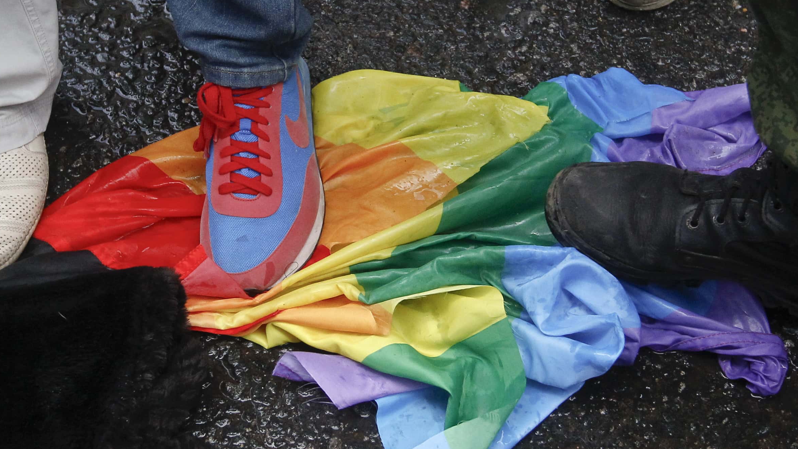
Can you tell how far the black leather boot is from the camera?

0.792 m.

How far is the red and blue sneaker at pixel 255,189 from me, looking through this camera?

0.854 m.

depth from camera for the crumpled flag fabric

0.857 m.

